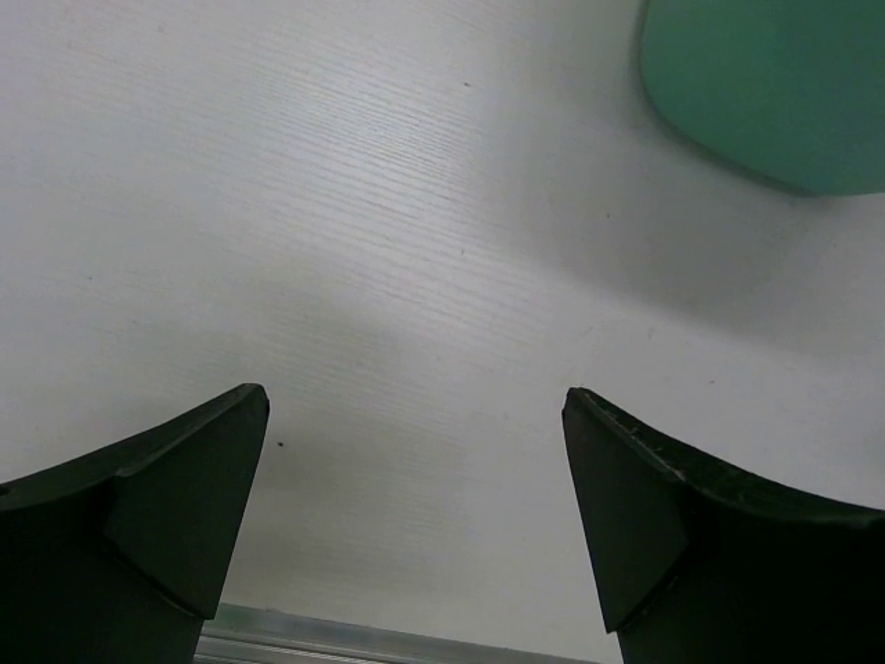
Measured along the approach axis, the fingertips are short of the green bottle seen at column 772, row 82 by 15.3 cm.
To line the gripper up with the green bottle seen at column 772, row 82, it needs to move 15.2 cm to the right.
